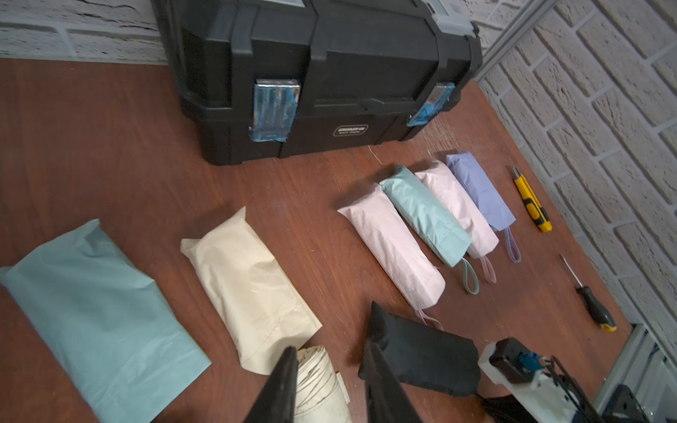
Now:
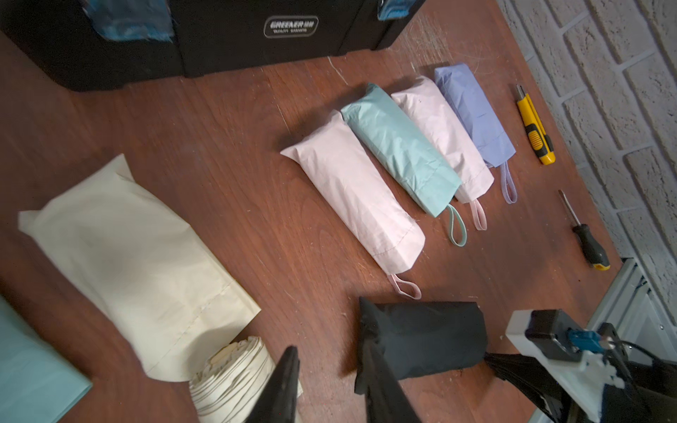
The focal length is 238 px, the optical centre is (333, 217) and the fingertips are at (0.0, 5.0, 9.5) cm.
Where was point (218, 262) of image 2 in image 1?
[293, 286]
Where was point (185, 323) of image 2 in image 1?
[269, 329]
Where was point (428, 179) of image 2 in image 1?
[445, 236]
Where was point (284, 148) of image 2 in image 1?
[340, 208]
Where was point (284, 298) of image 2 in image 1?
[336, 321]
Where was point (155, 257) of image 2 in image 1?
[254, 278]
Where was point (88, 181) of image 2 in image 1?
[227, 221]
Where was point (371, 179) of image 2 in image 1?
[404, 234]
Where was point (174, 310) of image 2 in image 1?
[262, 318]
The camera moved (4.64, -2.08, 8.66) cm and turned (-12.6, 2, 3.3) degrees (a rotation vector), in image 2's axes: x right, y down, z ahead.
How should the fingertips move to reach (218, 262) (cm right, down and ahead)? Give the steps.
Same point in image 1: (293, 286)
Lens distortion: small
With the camera's turn undone = (293, 286) rotated by (12.6, -2, -3.3) degrees = (289, 234)
Disparity in x = 289 - 218 = 71 px
Pixels from centre = 289 - 333 = -44 px
Depth = (focal length × move right - pixels from centre × move ahead) / disparity = (238 × 4.64 - (-44) × 8.66) / 71 = (1104.32 - (-381.04)) / 71 = 1485.36 / 71 = 20.9 cm
Right of the camera ≈ -10.1 cm
Down from the camera ≈ 3.6 cm
Offset = (right, down, depth) - fingertips = (-10.1, 3.6, 20.9) - (0.0, 5.0, 9.5) = (-10.1, -1.4, 11.4) cm
Between the fingers? no
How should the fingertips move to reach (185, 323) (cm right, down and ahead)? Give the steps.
Same point in image 1: (269, 329)
Lens distortion: small
With the camera's turn undone = (269, 329) rotated by (12.6, -2, -3.3) degrees = (270, 274)
Disparity in x = 270 - 185 = 85 px
Pixels from centre = 270 - 333 = -63 px
Depth = (focal length × move right - pixels from centre × move ahead) / disparity = (238 × 4.64 - (-63) × 8.66) / 85 = (1104.32 - (-545.58)) / 85 = 1649.9 / 85 = 19.4 cm
Right of the camera ≈ -12.1 cm
Down from the camera ≈ 8.1 cm
Offset = (right, down, depth) - fingertips = (-12.1, 8.1, 19.4) - (0.0, 5.0, 9.5) = (-12.1, 3.1, 9.9) cm
Between the fingers? no
